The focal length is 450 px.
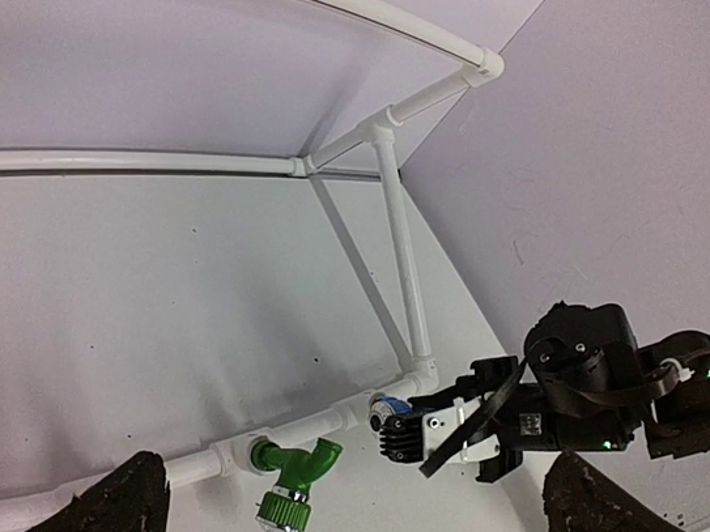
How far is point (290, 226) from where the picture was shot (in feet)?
2.125

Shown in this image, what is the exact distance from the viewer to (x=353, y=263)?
67.2cm

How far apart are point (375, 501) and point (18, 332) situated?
0.417m

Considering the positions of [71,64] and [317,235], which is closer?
[71,64]

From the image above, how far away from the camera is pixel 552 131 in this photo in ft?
2.234

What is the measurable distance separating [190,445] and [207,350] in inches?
4.25

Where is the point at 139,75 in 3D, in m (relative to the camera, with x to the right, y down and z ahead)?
(-0.264, -0.231, 0.466)

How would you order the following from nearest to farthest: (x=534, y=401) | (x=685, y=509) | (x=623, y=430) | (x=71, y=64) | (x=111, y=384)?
(x=623, y=430) < (x=534, y=401) < (x=111, y=384) < (x=71, y=64) < (x=685, y=509)

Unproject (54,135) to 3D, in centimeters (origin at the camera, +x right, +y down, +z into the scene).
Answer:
(-38.7, -16.5, 46.6)

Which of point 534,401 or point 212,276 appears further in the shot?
point 212,276

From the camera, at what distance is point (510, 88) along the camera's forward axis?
729 millimetres

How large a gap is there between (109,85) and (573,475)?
576mm

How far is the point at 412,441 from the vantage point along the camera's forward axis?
0.290 meters

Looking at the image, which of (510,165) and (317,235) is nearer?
(317,235)

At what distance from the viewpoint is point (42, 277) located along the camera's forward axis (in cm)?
39.2

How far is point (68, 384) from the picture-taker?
13.85 inches

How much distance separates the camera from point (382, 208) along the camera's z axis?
0.800 m

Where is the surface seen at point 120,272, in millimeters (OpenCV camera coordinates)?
(-262, 9, 452)

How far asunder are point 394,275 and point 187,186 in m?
0.344

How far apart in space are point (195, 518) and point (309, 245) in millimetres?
405

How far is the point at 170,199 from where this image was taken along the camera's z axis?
552mm

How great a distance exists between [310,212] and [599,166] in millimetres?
471

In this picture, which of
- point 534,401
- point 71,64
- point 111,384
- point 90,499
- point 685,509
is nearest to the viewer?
point 90,499
